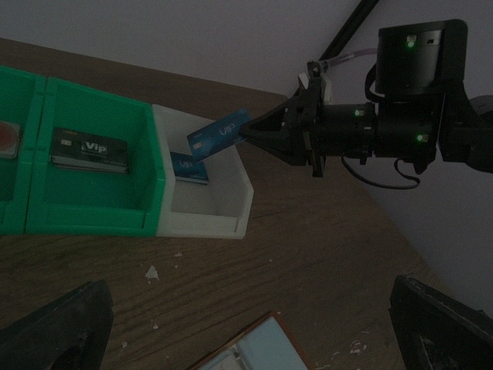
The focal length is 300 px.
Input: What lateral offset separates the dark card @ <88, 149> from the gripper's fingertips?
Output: 209 millimetres to the left
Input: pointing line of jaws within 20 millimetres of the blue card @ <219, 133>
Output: No
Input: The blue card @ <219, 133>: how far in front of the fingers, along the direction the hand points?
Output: 300 millimetres
